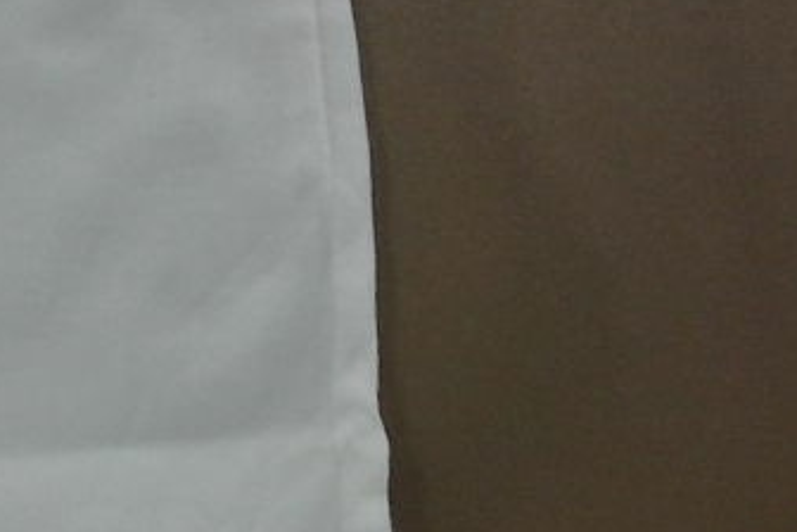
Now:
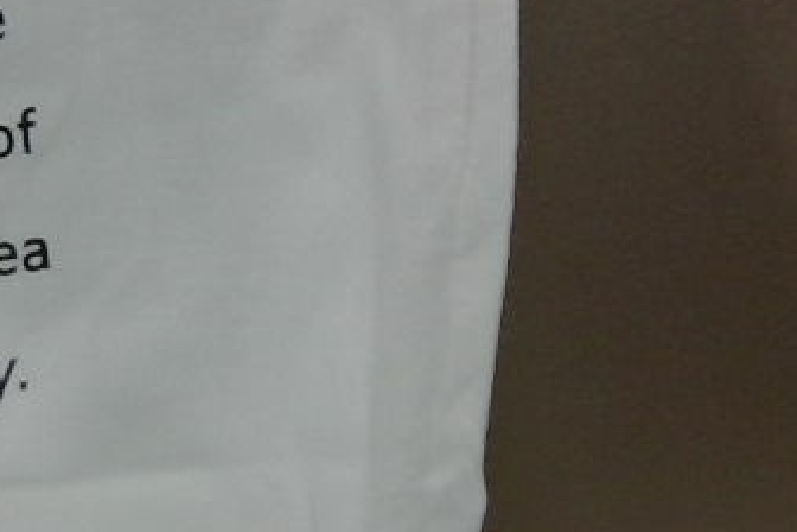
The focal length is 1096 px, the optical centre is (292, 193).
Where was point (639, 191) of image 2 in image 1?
[401, 193]
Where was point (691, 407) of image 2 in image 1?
[442, 435]
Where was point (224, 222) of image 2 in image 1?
out of view
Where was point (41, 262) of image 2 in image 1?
out of view
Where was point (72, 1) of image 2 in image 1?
out of view
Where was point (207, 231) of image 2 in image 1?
out of view
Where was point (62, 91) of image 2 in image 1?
out of view
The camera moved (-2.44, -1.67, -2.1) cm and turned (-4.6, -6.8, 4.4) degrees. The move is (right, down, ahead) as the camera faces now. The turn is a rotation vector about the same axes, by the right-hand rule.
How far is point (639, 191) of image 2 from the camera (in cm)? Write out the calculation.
In image 1: (401, 193)
Lens distortion: small
With the camera's turn undone = (401, 193) rotated by (4.6, 6.8, -4.4) degrees = (531, 90)
Shift in x = 531 − 639 = -108 px
Pixels from centre = 531 − 292 = 239 px
Depth = (focal length × move right − pixels from centre × move ahead) ÷ shift = (1096 × (-2.44) − 239 × (-2.1)) ÷ (-108) = (-2674.24 − (-501.9)) ÷ (-108) = -2172.34 ÷ (-108) = 20.1 cm
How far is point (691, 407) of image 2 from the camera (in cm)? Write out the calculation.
In image 1: (442, 435)
Lens distortion: small
With the camera's turn undone = (442, 435) rotated by (4.6, 6.8, -4.4) degrees = (589, 332)
Shift in x = 589 − 691 = -102 px
Pixels from centre = 589 − 292 = 297 px
Depth = (focal length × move right − pixels from centre × move ahead) ÷ shift = (1096 × (-2.44) − 297 × (-2.1)) ÷ (-102) = (-2674.24 − (-623.7)) ÷ (-102) = -2050.54 ÷ (-102) = 20.1 cm
